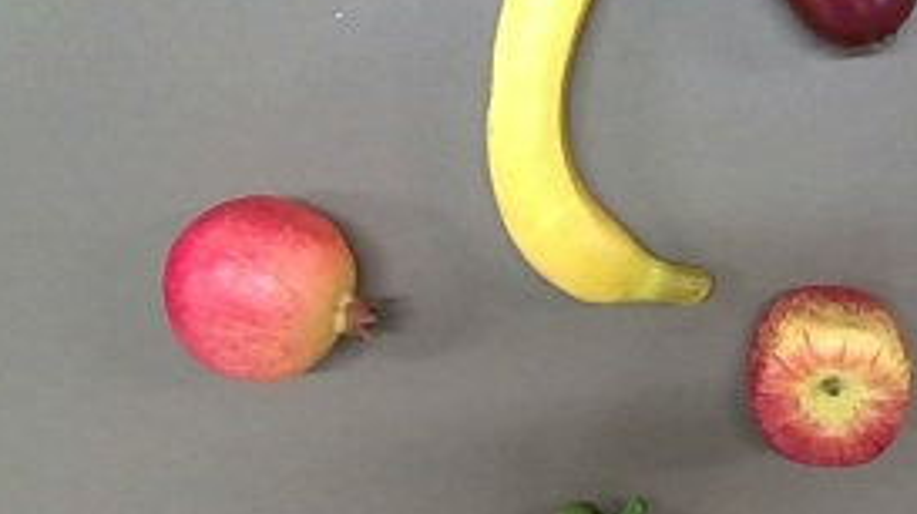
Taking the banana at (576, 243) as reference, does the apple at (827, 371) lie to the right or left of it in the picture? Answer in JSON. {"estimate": "right"}
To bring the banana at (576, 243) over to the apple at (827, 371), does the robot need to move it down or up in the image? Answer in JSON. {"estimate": "down"}
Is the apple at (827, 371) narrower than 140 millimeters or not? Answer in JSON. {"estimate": true}
